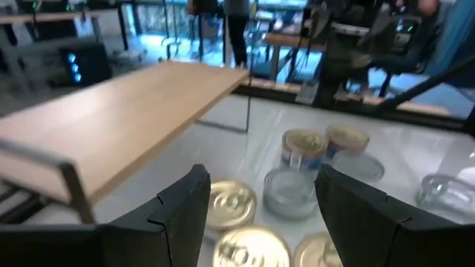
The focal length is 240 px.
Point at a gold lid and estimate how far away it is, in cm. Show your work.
Position in the image: (251, 247)
Endpoints: (215, 246), (286, 246)
Apparent size = 286 − 215 = 71 px
True size ≈ 7.9 cm
Distance = focal length × true size / apparent size = 240 × 7.9 / 71 = 26.7 cm
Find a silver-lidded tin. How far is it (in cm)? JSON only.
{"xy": [289, 199], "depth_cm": 34.4}
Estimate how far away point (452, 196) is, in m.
0.357
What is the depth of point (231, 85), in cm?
41.5
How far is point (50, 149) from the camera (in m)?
0.228
